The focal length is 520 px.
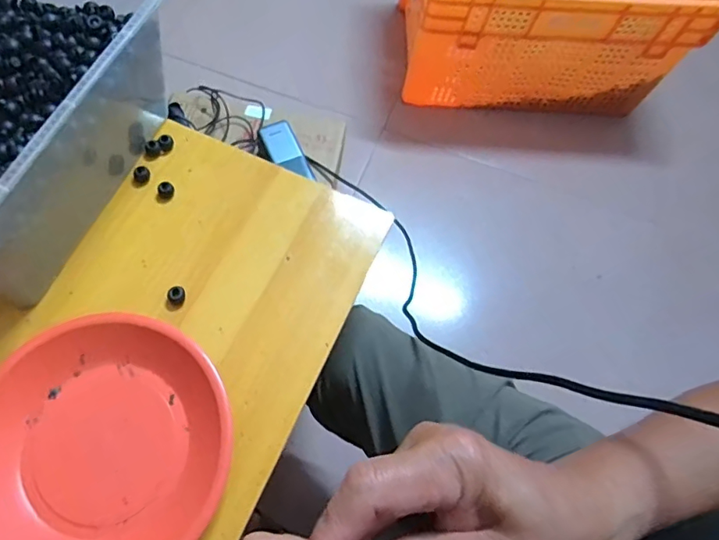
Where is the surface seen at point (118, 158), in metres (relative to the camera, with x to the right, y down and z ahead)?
(-0.232, -0.106, 0.464)

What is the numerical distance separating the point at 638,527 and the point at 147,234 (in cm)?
40.8

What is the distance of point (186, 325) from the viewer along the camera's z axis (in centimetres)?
42.4

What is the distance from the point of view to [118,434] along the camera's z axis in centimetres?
38.4

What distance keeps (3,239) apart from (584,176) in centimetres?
112.8

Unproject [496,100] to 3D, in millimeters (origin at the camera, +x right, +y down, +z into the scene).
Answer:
(287, -369, 1164)

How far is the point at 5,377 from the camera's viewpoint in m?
0.368

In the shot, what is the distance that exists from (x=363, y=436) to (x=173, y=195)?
0.311 meters

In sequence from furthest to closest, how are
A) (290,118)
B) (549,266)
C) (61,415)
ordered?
(549,266)
(290,118)
(61,415)

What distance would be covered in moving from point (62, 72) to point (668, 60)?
109.7 centimetres

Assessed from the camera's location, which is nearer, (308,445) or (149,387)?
(149,387)

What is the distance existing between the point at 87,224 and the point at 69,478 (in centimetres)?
21.8

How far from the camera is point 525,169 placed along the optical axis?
1138 millimetres

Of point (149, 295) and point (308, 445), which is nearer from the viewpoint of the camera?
point (149, 295)

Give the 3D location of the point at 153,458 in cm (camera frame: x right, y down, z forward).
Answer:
(-16.0, 14.5, 38.1)

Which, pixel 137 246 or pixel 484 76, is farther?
pixel 484 76

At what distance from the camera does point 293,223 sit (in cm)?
46.8

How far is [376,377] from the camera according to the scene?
0.519m

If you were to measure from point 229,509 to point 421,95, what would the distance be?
97.8cm

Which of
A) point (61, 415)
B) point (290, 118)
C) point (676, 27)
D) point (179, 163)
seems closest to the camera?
point (61, 415)

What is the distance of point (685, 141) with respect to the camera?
1.235m

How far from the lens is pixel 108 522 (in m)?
0.356

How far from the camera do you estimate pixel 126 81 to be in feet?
1.357
